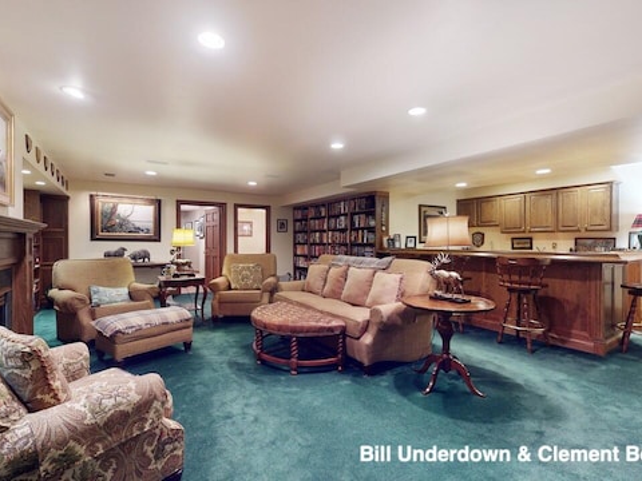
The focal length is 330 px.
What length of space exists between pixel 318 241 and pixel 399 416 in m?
5.34

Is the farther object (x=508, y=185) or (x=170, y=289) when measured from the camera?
(x=508, y=185)

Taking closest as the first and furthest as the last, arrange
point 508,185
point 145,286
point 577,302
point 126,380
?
point 126,380, point 577,302, point 145,286, point 508,185

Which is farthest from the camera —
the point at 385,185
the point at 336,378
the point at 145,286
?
the point at 385,185

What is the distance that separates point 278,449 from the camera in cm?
184

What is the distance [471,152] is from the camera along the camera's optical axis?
3.41 metres

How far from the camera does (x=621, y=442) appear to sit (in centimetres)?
183

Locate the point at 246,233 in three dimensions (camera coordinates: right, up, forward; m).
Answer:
(-1.84, 0.18, 8.43)

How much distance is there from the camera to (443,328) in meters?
2.57

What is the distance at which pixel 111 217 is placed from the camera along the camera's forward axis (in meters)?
6.39

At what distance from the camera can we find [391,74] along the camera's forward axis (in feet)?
7.39

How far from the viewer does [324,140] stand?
3749 millimetres

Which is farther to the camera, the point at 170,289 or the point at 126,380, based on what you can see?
the point at 170,289

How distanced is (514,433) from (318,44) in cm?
254

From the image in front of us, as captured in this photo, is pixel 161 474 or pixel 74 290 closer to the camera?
pixel 161 474

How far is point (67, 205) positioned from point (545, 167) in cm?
759

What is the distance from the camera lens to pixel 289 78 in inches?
91.3

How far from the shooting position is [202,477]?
1.63 meters

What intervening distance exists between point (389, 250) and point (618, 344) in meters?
2.96

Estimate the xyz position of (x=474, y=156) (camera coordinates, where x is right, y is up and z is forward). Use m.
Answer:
(1.62, 0.88, 3.48)

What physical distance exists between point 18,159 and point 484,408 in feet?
14.3

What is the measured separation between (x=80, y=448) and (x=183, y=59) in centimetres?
205

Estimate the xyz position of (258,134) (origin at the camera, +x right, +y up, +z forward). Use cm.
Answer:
(-64, 111, 352)
